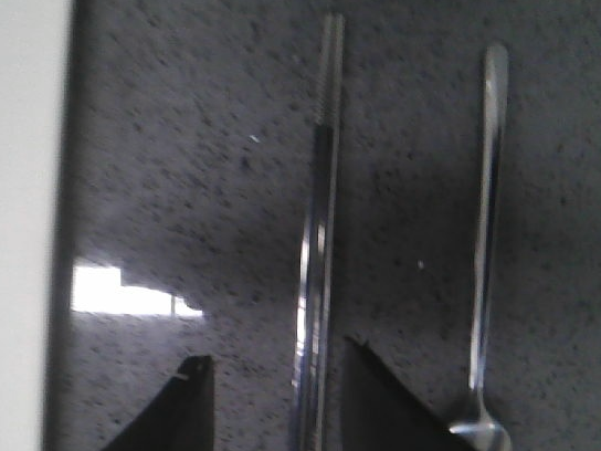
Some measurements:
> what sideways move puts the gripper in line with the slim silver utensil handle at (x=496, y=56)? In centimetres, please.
About 7.9 centimetres right, I think.
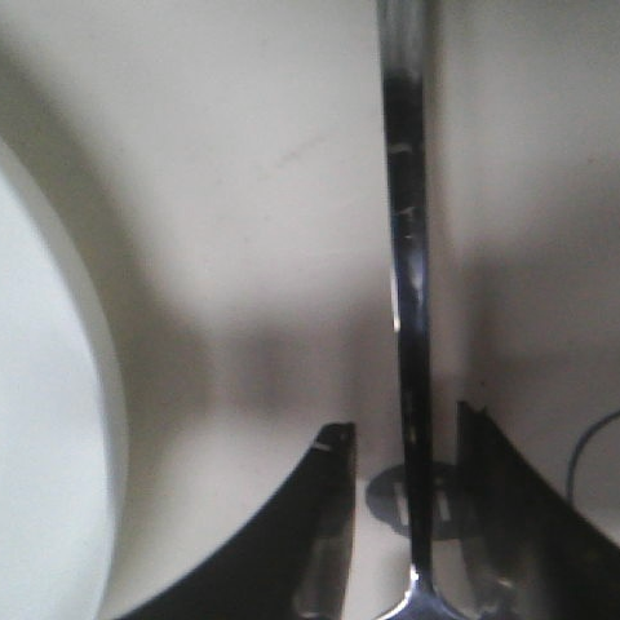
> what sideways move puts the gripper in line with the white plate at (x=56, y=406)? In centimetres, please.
About 7.4 centimetres left, I think.
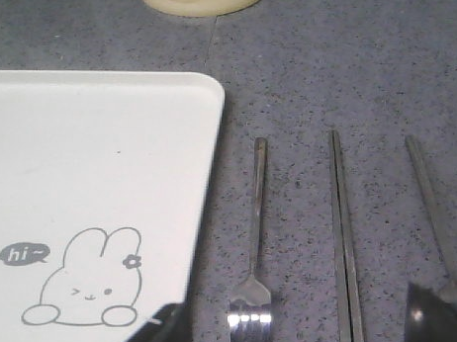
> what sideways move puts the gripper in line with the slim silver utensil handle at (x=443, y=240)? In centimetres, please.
About 9.4 centimetres right, I think.
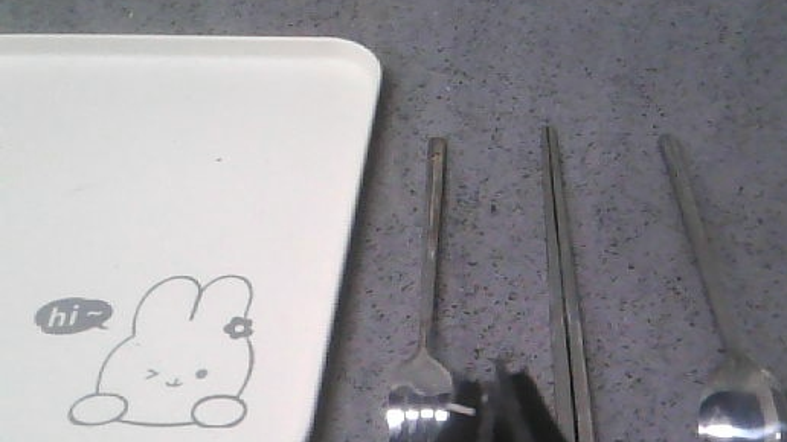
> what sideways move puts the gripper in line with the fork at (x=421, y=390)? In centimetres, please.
About 2.8 centimetres left, I think.
